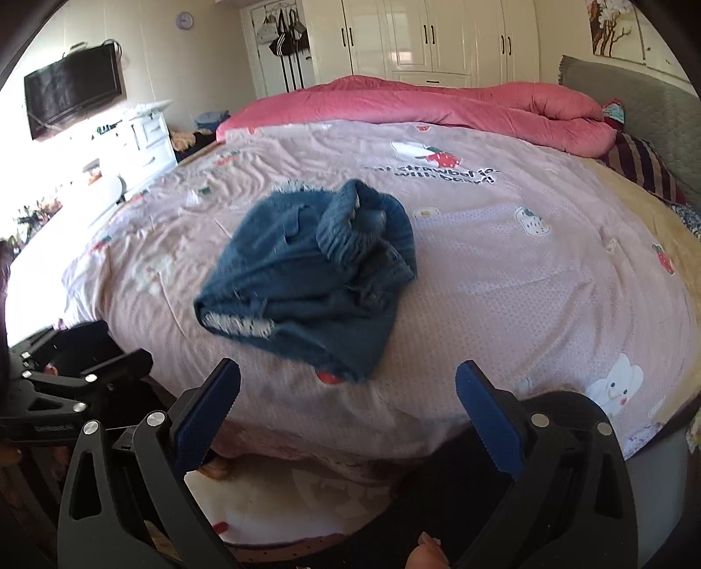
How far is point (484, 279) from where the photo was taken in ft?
0.765

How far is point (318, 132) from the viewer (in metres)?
0.705

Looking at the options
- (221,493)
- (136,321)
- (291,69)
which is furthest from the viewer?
(291,69)

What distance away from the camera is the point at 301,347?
0.210 meters

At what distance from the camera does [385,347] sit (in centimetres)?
20.6

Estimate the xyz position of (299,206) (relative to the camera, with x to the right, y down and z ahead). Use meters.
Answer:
(-0.045, -0.076, 0.239)

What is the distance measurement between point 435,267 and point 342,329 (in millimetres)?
118

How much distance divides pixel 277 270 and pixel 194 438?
0.147 metres

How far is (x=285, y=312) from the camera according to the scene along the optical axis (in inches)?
7.85

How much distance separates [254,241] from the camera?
0.767 feet

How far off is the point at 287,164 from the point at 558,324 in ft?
1.858

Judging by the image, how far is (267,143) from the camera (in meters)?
0.696

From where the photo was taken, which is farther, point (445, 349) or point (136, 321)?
point (136, 321)

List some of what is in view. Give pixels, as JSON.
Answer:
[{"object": "wall TV", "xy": [72, 90]}]

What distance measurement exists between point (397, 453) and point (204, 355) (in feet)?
0.707

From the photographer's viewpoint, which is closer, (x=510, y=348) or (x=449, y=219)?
(x=510, y=348)

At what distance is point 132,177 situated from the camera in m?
1.141

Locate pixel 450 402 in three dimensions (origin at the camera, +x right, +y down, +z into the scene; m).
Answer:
(0.080, 0.089, 0.185)
